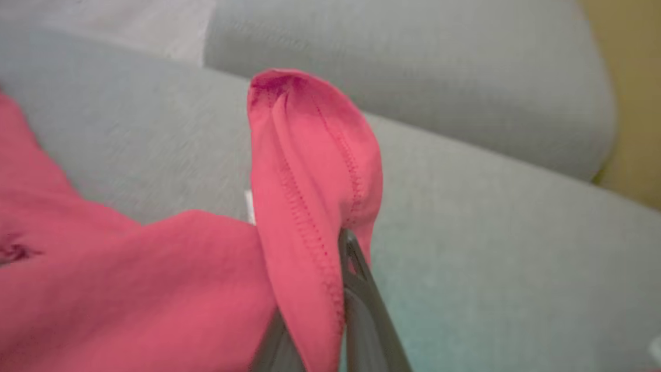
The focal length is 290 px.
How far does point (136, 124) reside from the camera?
0.578ft

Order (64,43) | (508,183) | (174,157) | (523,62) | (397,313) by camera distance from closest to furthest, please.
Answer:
1. (397,313)
2. (174,157)
3. (508,183)
4. (64,43)
5. (523,62)

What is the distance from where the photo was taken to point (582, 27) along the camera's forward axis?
371mm

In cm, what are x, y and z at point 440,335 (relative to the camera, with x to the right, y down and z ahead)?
(5.1, 6.9, 12.5)

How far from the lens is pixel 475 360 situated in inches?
4.78

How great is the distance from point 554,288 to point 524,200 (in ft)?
0.188

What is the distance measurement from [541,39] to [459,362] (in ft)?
1.267

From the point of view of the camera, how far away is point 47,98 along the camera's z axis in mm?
182

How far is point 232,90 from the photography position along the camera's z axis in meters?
0.209

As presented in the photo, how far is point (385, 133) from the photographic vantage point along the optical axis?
202 mm

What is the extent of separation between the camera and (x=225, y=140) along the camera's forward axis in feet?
0.581

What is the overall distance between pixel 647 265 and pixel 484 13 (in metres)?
0.305

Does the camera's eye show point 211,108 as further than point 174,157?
Yes

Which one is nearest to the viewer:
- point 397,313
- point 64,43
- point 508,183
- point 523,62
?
point 397,313

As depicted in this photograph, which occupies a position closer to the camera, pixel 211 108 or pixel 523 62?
pixel 211 108

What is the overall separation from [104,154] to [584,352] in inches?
10.76

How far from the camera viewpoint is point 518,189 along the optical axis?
7.40 inches

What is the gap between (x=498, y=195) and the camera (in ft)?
0.596

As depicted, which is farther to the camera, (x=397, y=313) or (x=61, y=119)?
(x=61, y=119)

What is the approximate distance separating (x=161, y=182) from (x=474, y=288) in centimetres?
17.2

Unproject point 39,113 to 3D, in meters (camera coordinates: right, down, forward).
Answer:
(-0.179, -0.045, 0.174)

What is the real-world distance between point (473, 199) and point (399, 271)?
72 millimetres

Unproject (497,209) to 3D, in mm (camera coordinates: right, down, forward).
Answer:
(102, 14, 175)
